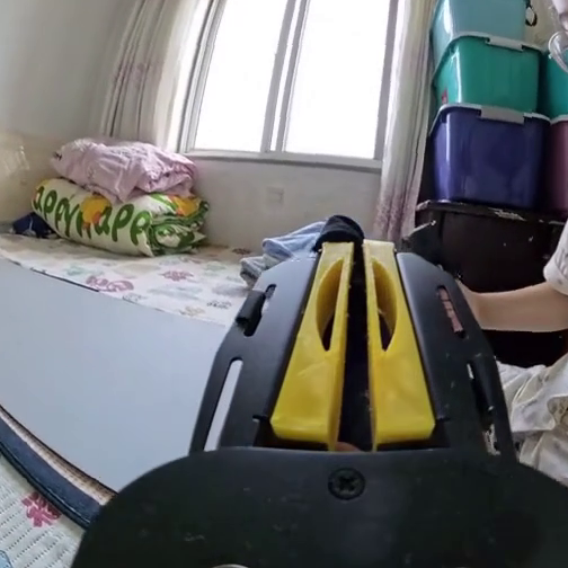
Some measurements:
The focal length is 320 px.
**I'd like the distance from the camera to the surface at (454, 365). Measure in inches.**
About 2.7 in.

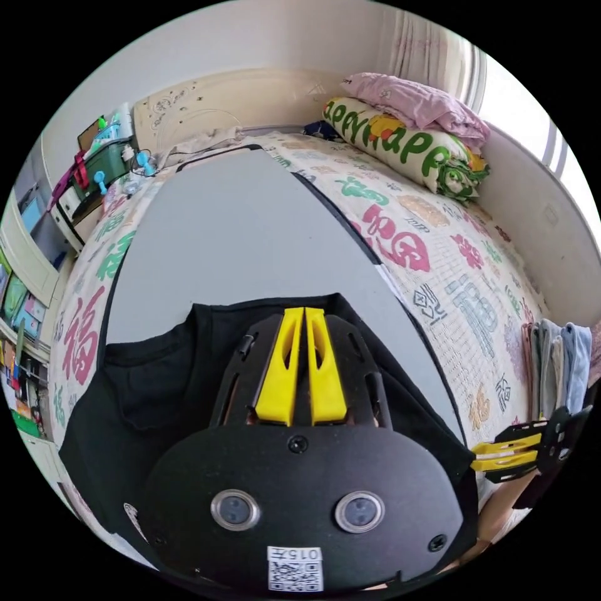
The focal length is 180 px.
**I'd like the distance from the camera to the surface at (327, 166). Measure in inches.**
About 19.3 in.

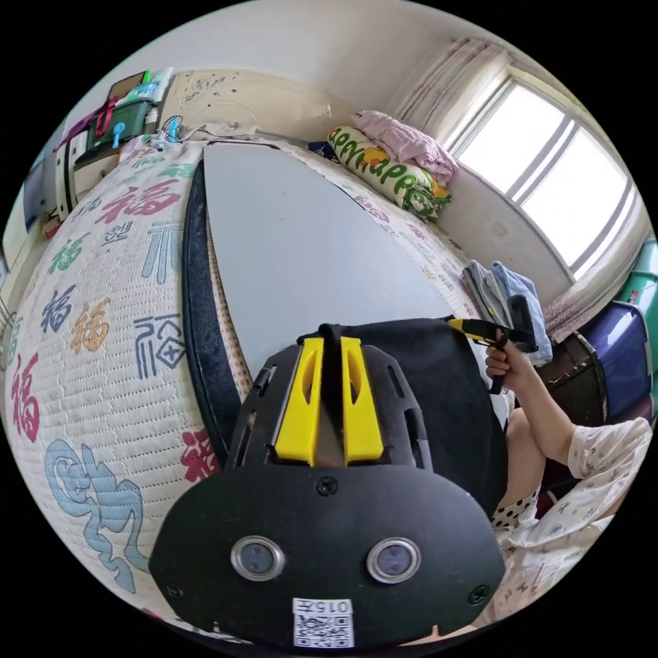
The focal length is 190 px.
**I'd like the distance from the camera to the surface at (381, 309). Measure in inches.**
About 10.6 in.

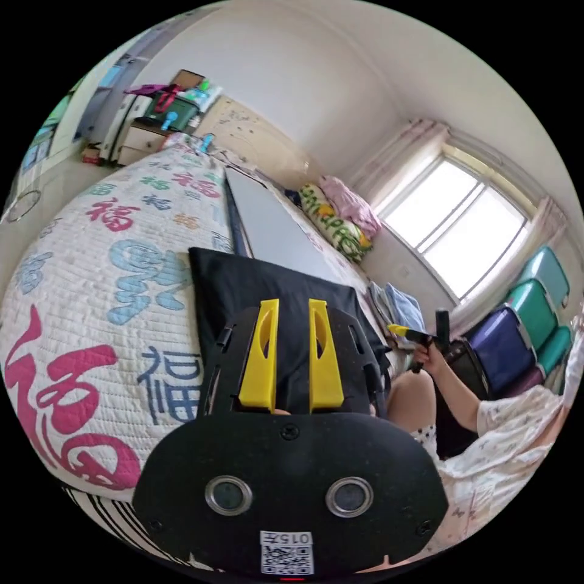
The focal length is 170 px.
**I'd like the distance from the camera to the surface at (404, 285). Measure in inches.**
About 55.5 in.

